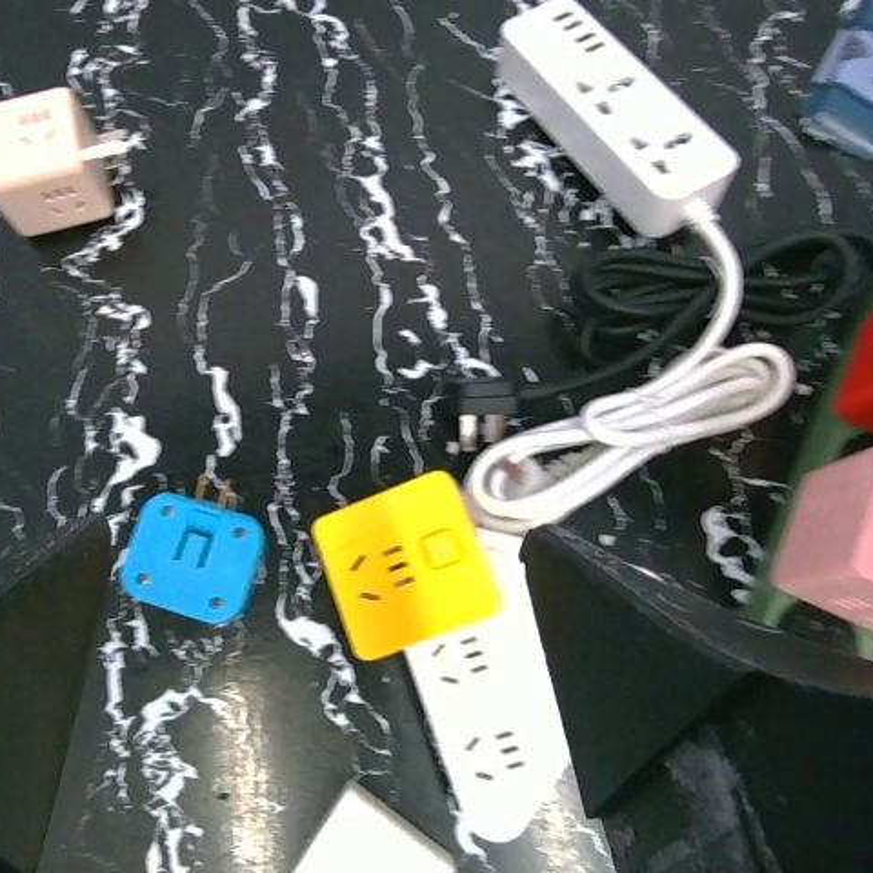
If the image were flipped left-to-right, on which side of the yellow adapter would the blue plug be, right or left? right
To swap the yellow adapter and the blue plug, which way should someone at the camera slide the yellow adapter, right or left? left
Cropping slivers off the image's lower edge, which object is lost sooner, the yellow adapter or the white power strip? the white power strip
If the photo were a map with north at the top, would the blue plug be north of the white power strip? yes
